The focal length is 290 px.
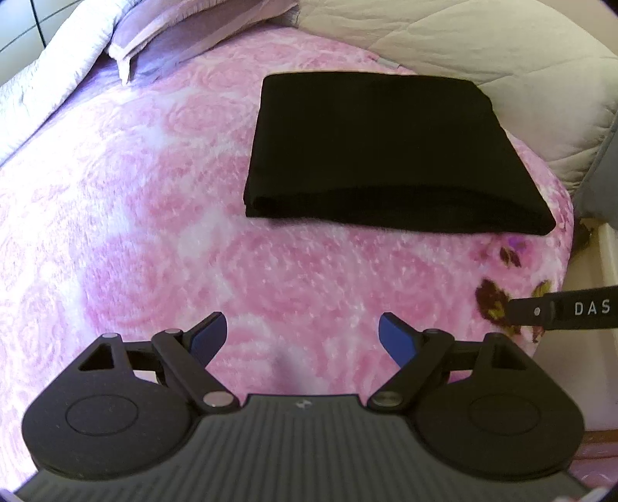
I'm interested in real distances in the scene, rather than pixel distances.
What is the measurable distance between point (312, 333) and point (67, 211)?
1.141 feet

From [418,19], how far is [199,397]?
599 millimetres

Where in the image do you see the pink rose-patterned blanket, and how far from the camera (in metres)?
(146, 216), 0.276 metres

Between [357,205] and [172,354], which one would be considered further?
[357,205]

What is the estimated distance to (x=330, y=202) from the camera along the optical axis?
0.256m

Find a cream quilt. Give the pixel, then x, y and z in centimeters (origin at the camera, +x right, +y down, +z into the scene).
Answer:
(482,50), at (29.2, -34.0, 32.5)

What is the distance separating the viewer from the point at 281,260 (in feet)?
0.826

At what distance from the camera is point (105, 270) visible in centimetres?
24.1

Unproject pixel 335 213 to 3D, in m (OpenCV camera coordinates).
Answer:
(0.025, -0.037, 0.265)

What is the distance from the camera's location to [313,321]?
8.86 inches

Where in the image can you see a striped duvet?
(58, 77)

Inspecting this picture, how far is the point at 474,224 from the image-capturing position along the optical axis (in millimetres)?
263

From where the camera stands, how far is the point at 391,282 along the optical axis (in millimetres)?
242

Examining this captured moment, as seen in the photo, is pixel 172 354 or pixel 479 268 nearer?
pixel 172 354

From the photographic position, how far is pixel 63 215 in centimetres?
27.5

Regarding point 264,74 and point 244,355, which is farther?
point 264,74

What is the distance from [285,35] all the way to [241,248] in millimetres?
562

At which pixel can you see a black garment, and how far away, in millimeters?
[382, 151], 265 millimeters

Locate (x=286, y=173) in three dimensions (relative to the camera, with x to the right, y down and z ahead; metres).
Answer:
(-0.020, -0.073, 0.257)

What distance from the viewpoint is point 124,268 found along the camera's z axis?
244mm

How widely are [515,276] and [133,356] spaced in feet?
1.047
